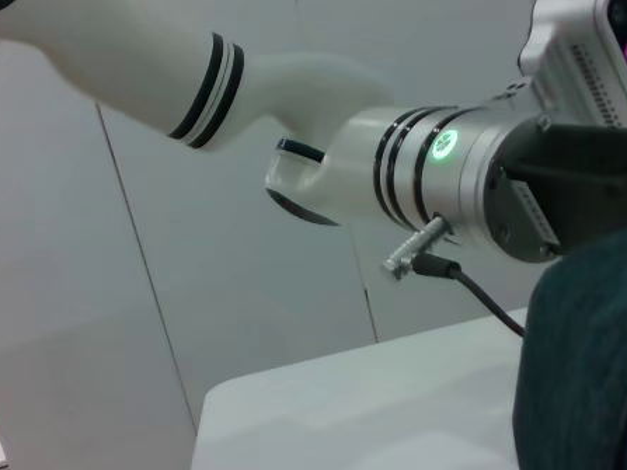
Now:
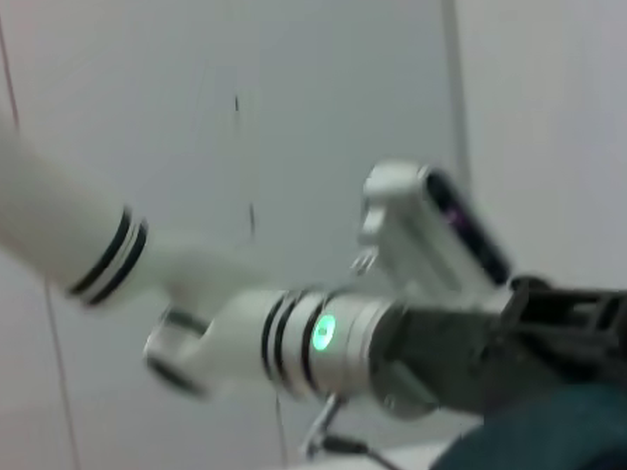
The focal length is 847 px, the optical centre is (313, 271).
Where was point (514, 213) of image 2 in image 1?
hidden
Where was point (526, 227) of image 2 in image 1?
hidden
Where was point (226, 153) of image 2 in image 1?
[283, 34]
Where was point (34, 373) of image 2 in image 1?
[122, 279]
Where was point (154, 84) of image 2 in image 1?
out of view
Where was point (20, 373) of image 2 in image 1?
[108, 280]
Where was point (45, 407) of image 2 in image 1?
[137, 311]
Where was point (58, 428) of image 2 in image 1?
[152, 330]
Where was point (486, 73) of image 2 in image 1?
out of view
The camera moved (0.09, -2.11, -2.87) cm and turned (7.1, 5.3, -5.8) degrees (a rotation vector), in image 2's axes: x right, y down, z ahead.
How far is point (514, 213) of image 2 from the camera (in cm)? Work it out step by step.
Match in image 1: hidden, so can't triangulate
Depth by eye: about 124.8 cm
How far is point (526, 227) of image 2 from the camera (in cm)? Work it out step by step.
Match in image 1: hidden, so can't triangulate
Depth by eye: about 120.5 cm
